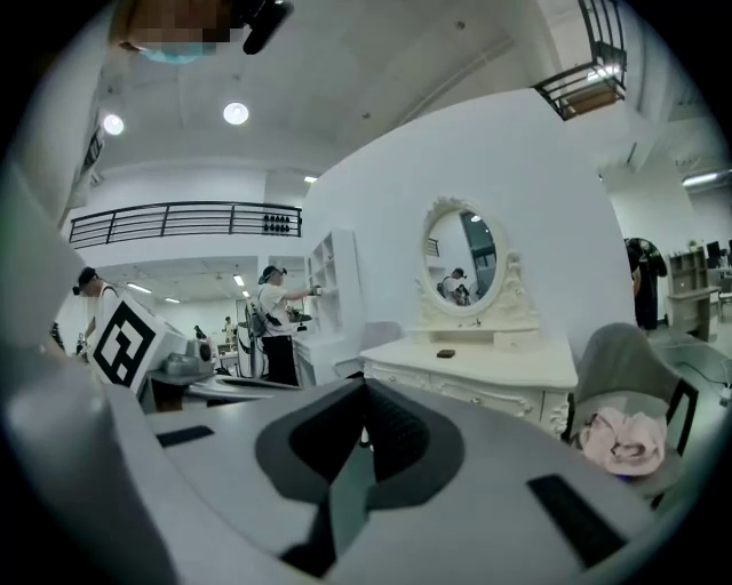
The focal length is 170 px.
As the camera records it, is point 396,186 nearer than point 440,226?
No

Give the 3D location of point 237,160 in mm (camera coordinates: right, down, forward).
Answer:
(-3384, -3435, 3111)

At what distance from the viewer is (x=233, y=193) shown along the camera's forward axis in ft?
10.279

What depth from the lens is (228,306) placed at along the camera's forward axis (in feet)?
12.698

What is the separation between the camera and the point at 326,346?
1482 millimetres

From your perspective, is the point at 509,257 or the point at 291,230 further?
the point at 291,230

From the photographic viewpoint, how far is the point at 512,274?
661mm

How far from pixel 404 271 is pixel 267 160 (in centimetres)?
497.0

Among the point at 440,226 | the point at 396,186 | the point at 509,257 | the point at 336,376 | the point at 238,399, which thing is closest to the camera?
the point at 238,399

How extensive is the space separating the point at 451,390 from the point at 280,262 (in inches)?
152.28

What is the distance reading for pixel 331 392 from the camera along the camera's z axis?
87mm

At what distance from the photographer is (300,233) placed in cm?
367.1

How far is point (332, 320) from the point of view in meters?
2.019

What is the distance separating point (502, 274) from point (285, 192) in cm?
510.0

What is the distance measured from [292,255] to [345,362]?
2742 millimetres

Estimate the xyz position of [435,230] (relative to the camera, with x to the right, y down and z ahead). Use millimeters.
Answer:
(421, -406, 1021)

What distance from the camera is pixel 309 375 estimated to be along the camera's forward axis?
1508 mm
